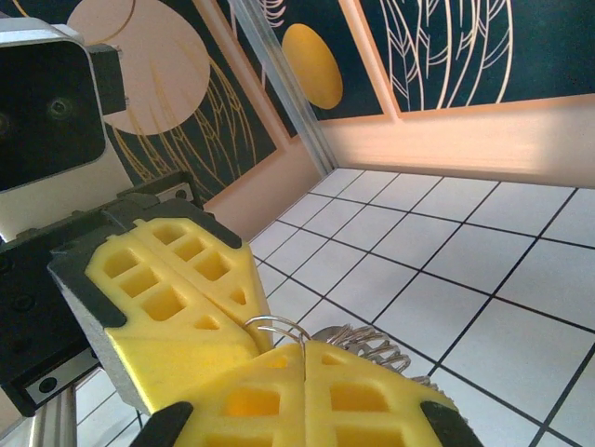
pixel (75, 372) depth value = 15 centimetres.
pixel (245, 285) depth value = 11 centimetres.
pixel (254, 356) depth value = 10 centimetres.
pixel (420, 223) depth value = 56 centimetres.
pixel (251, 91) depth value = 80 centimetres.
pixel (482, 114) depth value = 52 centimetres.
